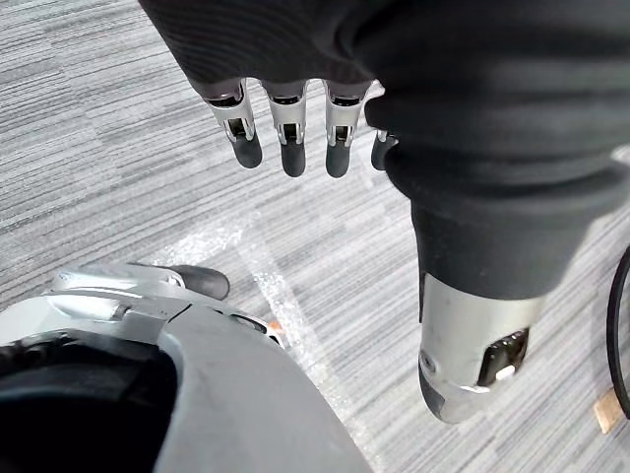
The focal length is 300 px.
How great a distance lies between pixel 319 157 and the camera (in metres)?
0.622

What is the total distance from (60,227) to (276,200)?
0.356 metres

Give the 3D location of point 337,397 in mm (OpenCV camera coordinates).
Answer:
(29, 316, 620)

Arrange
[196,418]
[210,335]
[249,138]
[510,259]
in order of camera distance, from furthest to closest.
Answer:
[249,138] → [210,335] → [196,418] → [510,259]

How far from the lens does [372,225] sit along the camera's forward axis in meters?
0.659

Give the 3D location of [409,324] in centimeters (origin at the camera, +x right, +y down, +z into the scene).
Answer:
(19.9, 18.1, 68.5)

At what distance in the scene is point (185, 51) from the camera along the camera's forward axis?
0.085 m

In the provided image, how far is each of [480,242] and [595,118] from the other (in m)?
0.027

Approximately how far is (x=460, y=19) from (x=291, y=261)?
0.564 meters

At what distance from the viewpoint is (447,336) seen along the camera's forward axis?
0.080m

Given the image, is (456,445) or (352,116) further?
(456,445)

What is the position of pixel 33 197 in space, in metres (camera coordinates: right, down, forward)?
(-0.467, -0.078, 0.478)

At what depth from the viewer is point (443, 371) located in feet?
0.281

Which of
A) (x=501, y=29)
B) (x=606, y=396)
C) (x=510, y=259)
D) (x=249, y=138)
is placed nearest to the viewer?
(x=501, y=29)

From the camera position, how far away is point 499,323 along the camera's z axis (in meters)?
0.072

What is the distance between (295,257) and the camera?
60.1 cm

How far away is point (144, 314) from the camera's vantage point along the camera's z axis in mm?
174

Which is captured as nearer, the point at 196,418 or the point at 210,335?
the point at 196,418

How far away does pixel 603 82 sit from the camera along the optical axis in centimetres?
4.3

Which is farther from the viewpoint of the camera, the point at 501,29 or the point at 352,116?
the point at 352,116

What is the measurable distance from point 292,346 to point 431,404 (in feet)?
1.731

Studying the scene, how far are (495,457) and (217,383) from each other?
3.043ft

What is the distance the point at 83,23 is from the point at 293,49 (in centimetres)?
68.3
